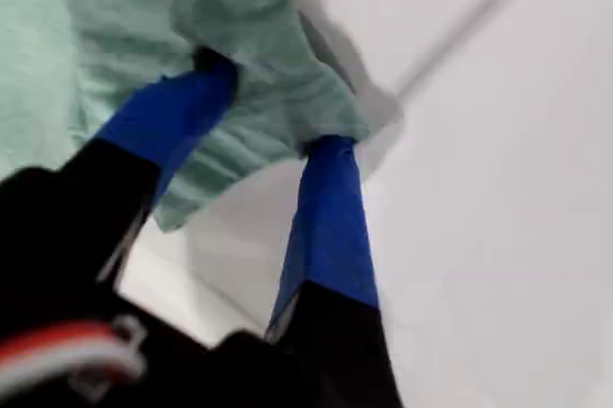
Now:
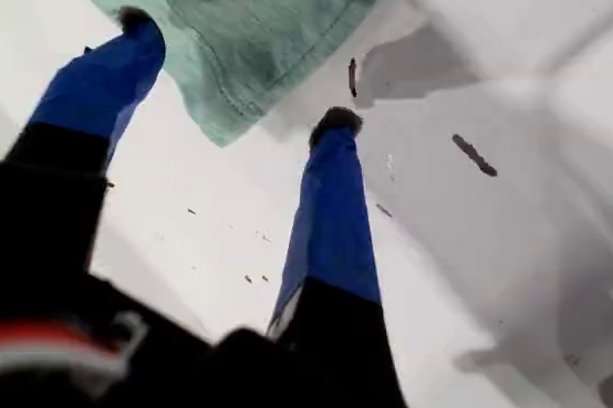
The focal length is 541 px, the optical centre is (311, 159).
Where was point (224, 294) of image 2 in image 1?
out of view
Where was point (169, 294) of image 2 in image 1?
out of view
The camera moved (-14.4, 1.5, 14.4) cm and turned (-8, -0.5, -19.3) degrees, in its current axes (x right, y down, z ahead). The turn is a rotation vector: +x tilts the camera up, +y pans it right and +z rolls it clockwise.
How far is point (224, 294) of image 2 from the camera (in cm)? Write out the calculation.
Same point in image 1: out of view, so can't triangulate
Depth ≈ 25.1 cm
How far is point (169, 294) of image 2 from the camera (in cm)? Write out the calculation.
Same point in image 1: out of view, so can't triangulate
Depth ≈ 27.2 cm
